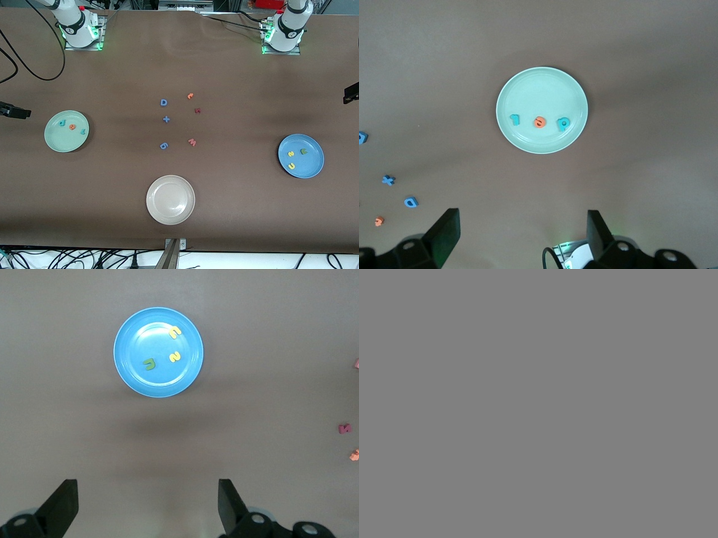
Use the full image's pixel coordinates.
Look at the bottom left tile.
**Along the gripper frame's vertical axis, how far is the blue plate located at column 150, row 379 from where the gripper points, in millimetres? No need to be exact.**
62 millimetres up

